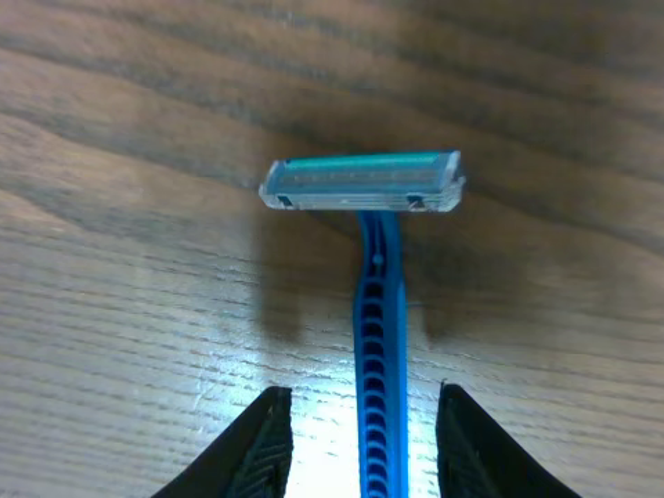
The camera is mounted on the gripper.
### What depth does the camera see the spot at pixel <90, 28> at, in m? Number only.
0.104

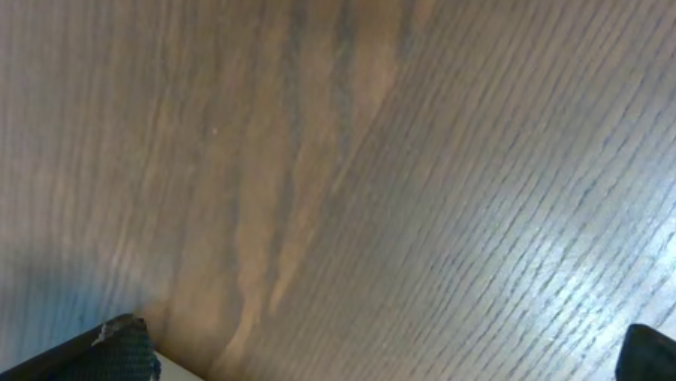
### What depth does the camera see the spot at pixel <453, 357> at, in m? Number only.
0.225

